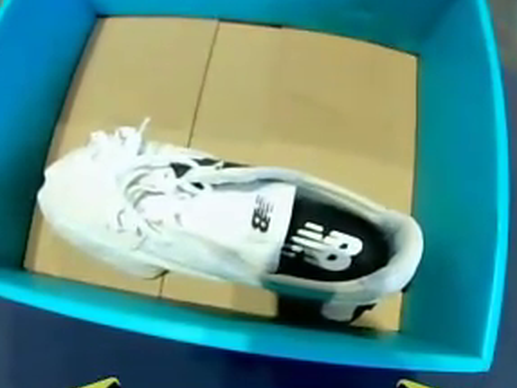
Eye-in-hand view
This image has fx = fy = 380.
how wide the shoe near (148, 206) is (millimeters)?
About 72mm, judging by the image.
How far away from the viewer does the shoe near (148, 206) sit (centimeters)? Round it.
Maybe 24cm.
